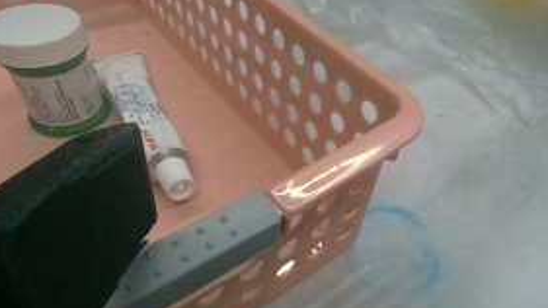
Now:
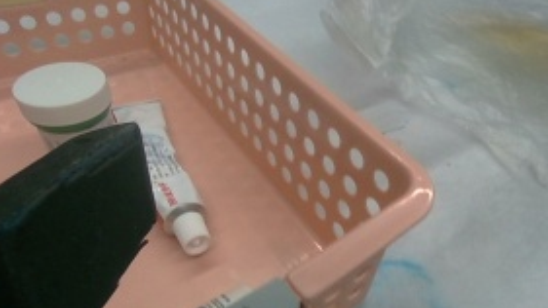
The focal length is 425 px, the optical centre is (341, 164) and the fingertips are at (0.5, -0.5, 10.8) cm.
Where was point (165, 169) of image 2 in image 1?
[146, 117]
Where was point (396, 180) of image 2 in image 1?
[384, 107]
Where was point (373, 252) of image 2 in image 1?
[360, 169]
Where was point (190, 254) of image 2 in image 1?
[174, 199]
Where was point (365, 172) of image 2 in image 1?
[352, 105]
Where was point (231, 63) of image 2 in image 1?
[213, 7]
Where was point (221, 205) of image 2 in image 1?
[205, 154]
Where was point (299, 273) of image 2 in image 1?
[279, 188]
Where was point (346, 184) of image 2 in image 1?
[333, 121]
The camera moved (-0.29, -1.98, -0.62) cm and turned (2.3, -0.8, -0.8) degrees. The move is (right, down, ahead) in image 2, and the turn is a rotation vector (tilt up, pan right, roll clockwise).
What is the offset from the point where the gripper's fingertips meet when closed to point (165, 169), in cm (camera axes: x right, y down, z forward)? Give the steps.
Match in image 1: (146, 117)
Lens distortion: small
Corrected for the turn = (146, 117) rotated by (-2.3, 0.8, 0.8) degrees = (154, 132)
Parallax in y = 132 - 169 = -37 px
Pixels from centre = 132 - 164 = -32 px
Depth = (focal length * move down - pixels from centre * move ahead) / parallax = (425 * (-1.98) - (-32) * (-0.62)) / (-37) = (-841.5 - 19.84) / (-37) = -861.34 / (-37) = 23.3 cm
Right of the camera = (x - centre x) * depth / focal length = (165 - 341) * 23.3 / 425 = -9.6 cm
Down from the camera = (y - centre y) * depth / focal length = (169 - 164) * 23.3 / 425 = 0.3 cm
Offset = (right, down, depth) - fingertips = (-9.6, 0.3, 23.3) - (0.5, -0.5, 10.8) = (-10.1, 0.8, 12.5) cm
Would the fingertips close on that exact spot? no
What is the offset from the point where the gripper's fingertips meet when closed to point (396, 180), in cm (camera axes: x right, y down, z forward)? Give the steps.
Match in image 1: (384, 107)
Lens distortion: small
Corrected for the turn = (384, 107) rotated by (-2.3, 0.8, 0.8) degrees = (390, 125)
Parallax in y = 125 - 180 = -55 px
Pixels from centre = 125 - 164 = -39 px
Depth = (focal length * move down - pixels from centre * move ahead) / parallax = (425 * (-1.98) - (-39) * (-0.62)) / (-55) = (-841.5 - 24.18) / (-55) = -865.68 / (-55) = 15.7 cm
Right of the camera = (x - centre x) * depth / focal length = (396 - 341) * 15.7 / 425 = 2.0 cm
Down from the camera = (y - centre y) * depth / focal length = (180 - 164) * 15.7 / 425 = 0.6 cm
Offset = (right, down, depth) - fingertips = (2.0, 0.6, 15.7) - (0.5, -0.5, 10.8) = (1.5, 1.1, 4.9) cm
Would the fingertips close on that exact spot? no
